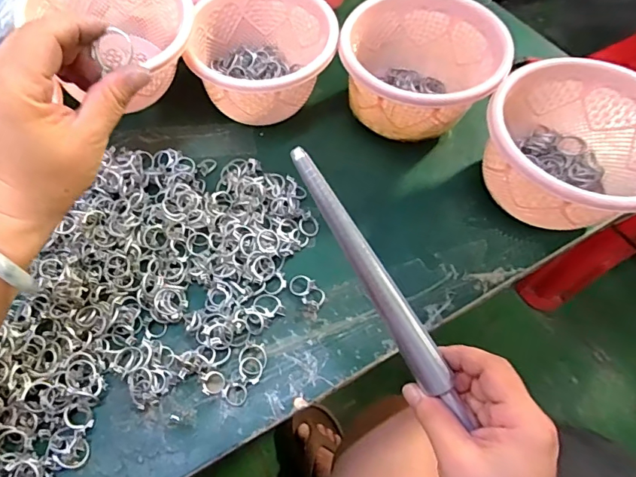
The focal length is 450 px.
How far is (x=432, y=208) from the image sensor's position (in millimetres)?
443

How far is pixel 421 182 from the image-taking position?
18.32 inches

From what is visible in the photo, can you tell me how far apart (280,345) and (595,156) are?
0.339 metres

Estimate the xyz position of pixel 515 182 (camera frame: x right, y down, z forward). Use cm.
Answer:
(15.7, -4.6, 40.3)

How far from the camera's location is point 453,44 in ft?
1.602

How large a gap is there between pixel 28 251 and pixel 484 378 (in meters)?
0.282

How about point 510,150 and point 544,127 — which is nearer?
point 510,150

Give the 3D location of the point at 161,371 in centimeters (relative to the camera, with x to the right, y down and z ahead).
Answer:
(-12.6, 10.7, 34.8)

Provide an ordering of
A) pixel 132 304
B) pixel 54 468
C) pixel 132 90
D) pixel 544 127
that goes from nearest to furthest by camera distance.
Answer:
pixel 132 90 < pixel 54 468 < pixel 132 304 < pixel 544 127

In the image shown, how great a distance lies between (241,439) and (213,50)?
39.0cm

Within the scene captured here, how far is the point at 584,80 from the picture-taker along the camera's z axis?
436mm

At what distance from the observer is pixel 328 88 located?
1.637ft

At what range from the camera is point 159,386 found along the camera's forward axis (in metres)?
0.342

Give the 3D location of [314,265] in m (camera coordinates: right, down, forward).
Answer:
(-0.006, 0.025, 0.413)

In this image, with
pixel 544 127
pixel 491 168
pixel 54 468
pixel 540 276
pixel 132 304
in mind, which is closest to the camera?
pixel 54 468

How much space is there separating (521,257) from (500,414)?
182 mm

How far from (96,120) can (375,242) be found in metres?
0.261

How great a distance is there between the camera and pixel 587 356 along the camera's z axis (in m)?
1.172

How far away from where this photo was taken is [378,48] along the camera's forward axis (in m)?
0.500

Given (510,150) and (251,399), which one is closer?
(251,399)

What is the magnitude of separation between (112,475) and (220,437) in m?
0.084

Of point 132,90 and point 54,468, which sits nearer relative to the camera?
point 132,90

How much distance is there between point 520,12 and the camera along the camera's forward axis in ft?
5.822
